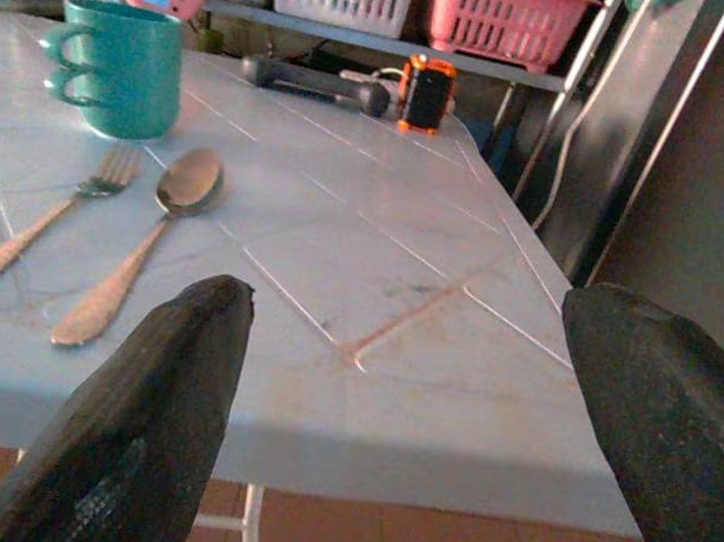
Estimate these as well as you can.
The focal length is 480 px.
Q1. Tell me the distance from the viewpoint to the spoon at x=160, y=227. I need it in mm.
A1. 284 mm

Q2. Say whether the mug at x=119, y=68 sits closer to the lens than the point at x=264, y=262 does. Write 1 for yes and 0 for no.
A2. 0

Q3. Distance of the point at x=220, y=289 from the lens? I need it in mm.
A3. 88 mm

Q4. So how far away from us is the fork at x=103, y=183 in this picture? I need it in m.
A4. 0.310 m

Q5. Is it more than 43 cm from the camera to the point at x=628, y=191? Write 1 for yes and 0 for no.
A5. 1

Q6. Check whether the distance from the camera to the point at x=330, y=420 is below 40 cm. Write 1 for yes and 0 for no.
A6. 1

